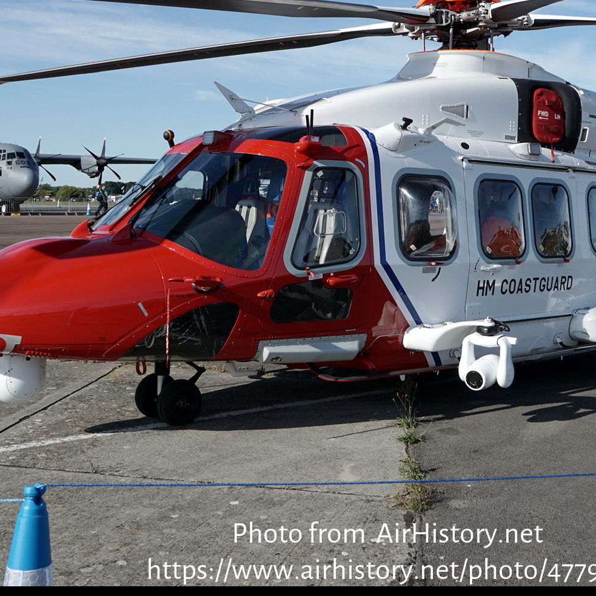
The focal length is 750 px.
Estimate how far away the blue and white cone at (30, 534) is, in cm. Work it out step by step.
Edge pixels: (28, 485), (27, 586)
True size ≈ 33.4 cm
Apparent size = √((28 - 27)² + (586 - 485)²) = 101 px
Distance = focal length × true size / apparent size = 750 × 33.4 / 101 = 248.0 cm
